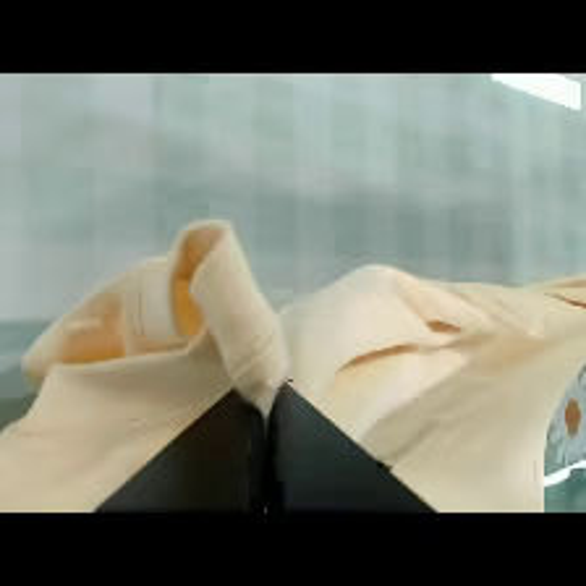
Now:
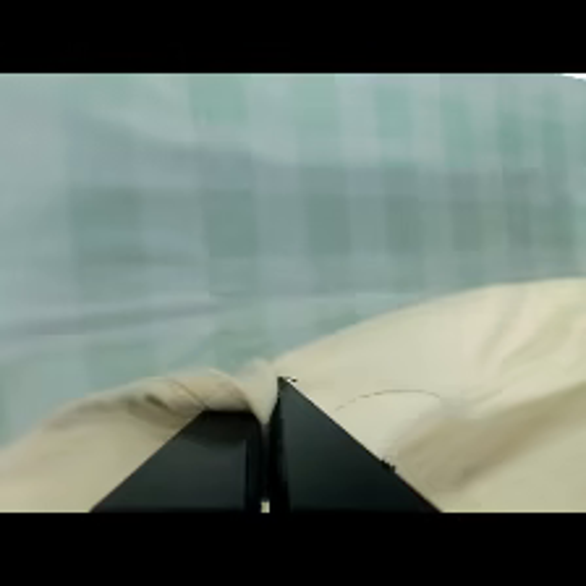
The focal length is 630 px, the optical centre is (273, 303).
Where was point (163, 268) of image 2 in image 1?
out of view
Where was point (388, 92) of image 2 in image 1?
out of view
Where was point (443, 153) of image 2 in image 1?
out of view
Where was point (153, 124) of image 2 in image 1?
out of view
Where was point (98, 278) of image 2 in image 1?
out of view
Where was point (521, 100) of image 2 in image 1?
out of view
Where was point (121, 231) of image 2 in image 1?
out of view
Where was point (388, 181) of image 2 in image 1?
out of view
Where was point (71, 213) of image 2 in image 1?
out of view
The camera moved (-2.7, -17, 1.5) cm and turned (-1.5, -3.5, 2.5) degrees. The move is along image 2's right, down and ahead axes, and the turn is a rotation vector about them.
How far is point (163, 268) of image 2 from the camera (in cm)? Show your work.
Same point in image 1: out of view, so can't triangulate
Depth by eye ≈ 34.5 cm
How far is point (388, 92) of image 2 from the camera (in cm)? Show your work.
Same point in image 1: out of view, so can't triangulate
Depth by eye ≈ 46.7 cm
